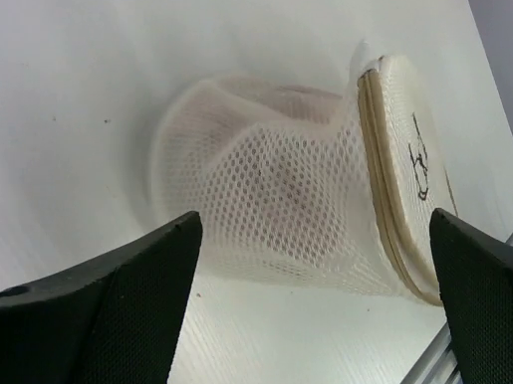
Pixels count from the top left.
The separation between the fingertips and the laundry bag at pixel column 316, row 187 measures 54 millimetres.
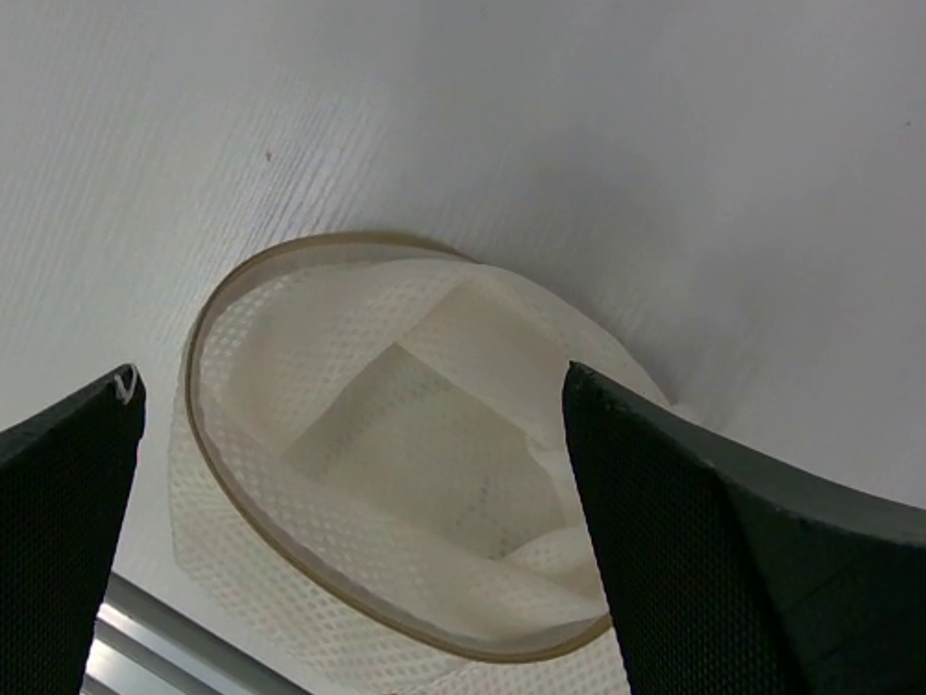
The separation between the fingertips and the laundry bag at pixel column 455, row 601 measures 132 millimetres.
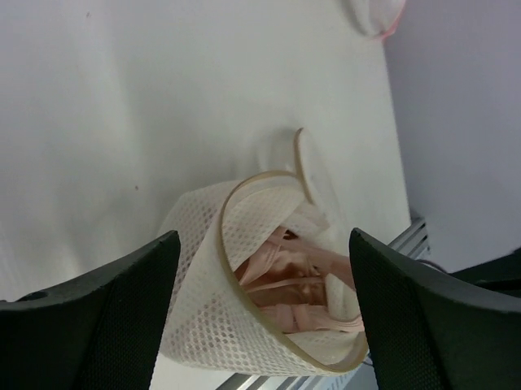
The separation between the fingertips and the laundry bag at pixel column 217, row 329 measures 71 millimetres.
